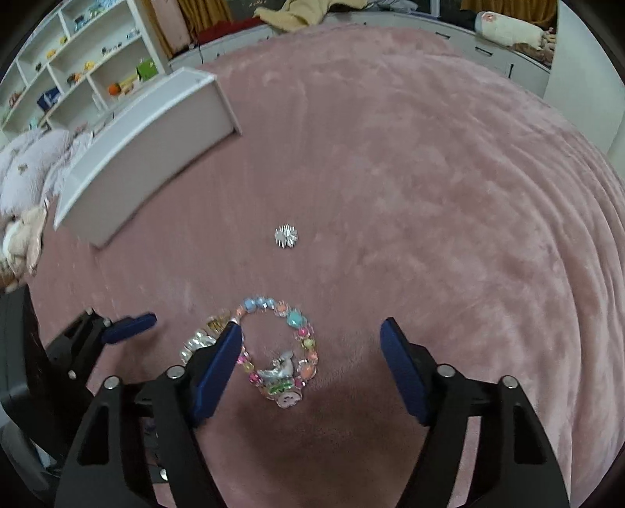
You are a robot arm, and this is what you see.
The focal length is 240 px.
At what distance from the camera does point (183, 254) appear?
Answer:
It's about 22.6 centimetres away.
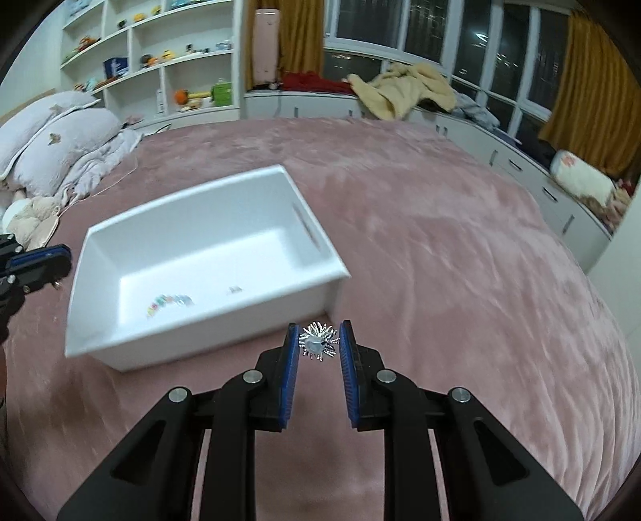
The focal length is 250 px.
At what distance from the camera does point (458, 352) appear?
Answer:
It's about 25.5 centimetres away.
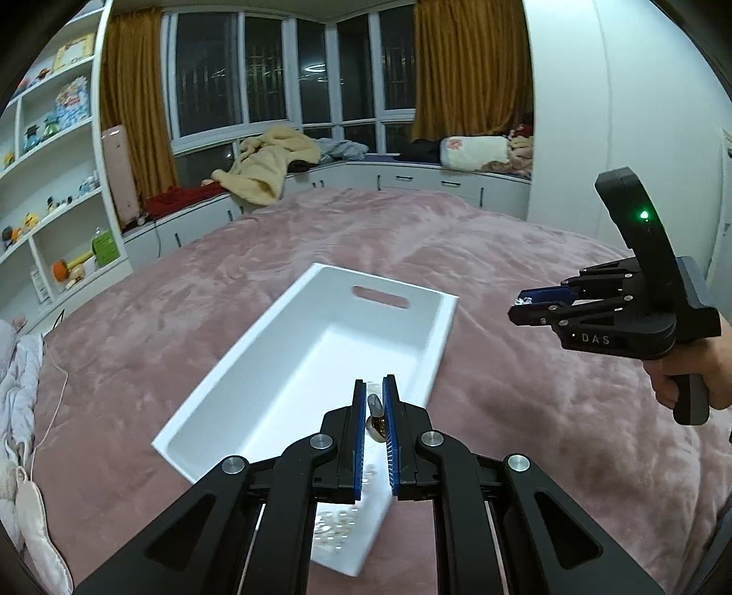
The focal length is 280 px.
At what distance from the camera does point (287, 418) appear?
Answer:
It's about 30.2 centimetres away.
